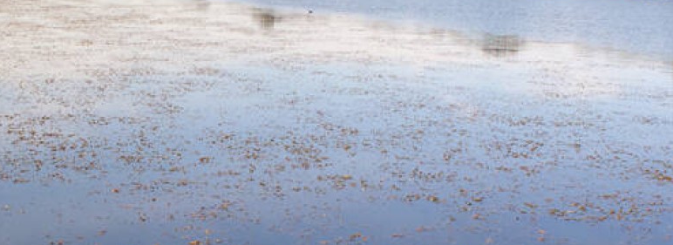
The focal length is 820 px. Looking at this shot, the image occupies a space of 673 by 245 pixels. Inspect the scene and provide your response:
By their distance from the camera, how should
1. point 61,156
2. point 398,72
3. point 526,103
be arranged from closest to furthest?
1. point 61,156
2. point 526,103
3. point 398,72

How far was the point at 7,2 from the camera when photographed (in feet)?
110

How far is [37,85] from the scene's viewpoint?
37.1 feet

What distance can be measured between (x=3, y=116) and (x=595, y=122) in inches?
276

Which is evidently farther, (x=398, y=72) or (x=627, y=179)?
(x=398, y=72)

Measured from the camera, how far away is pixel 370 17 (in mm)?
30493

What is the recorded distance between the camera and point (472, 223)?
20.6 feet

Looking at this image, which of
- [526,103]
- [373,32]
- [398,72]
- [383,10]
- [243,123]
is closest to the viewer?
[243,123]

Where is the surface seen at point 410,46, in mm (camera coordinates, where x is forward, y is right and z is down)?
(19233, 1625, -1727)

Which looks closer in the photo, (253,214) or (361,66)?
(253,214)

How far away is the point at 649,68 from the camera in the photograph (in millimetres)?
16497

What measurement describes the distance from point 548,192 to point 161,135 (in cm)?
380

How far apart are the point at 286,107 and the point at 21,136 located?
3499mm

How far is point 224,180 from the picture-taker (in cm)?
694

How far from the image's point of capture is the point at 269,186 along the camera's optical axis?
6.86 metres

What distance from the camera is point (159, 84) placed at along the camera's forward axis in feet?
38.6

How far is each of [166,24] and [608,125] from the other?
15.7 metres

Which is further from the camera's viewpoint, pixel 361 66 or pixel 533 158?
pixel 361 66

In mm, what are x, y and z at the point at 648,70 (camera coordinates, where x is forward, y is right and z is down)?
(16197, 5634, -954)

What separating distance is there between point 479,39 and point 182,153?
596 inches

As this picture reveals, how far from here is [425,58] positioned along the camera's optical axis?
16773mm

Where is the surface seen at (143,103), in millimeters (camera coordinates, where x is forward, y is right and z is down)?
(10174, -2445, -246)

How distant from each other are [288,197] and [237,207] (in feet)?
1.73
